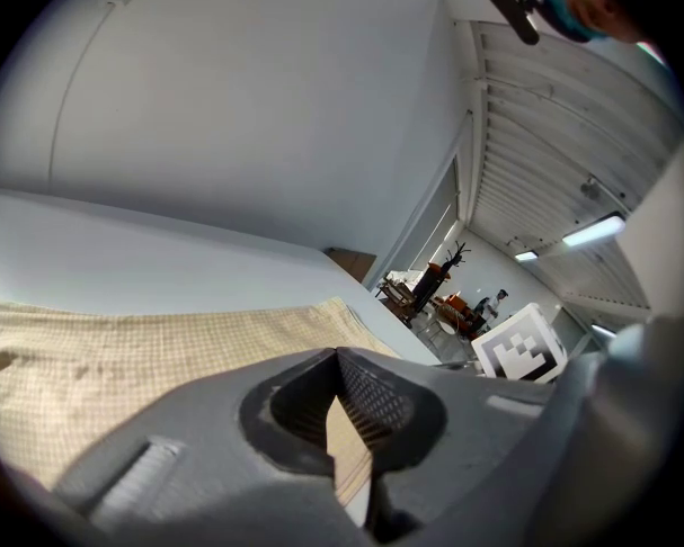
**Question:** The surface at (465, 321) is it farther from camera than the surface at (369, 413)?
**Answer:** yes

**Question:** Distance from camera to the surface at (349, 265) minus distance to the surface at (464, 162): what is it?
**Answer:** -669 mm

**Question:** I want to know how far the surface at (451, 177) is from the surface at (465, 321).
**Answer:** 3956 mm

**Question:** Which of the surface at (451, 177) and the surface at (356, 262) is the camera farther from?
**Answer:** the surface at (451, 177)

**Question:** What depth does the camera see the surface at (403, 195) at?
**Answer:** 1115 mm

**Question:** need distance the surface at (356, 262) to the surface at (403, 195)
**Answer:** 598 mm

